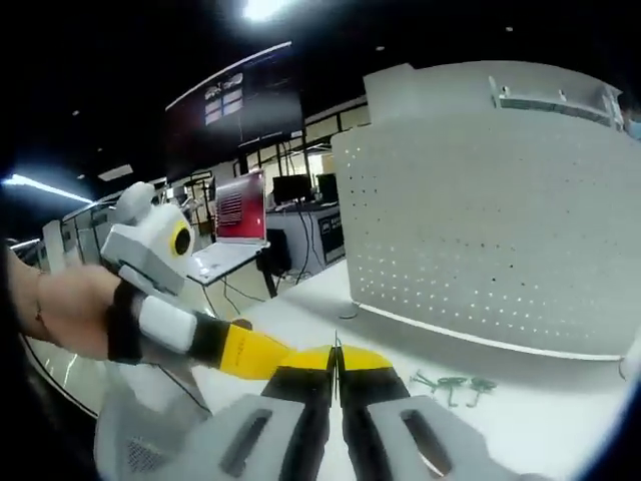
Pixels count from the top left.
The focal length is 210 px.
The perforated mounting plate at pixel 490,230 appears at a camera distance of 0.24 metres.
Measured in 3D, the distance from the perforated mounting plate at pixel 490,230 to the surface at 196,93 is 0.93 metres.
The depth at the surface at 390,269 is 0.38 metres.
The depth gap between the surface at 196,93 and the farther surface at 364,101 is 2.64 metres.
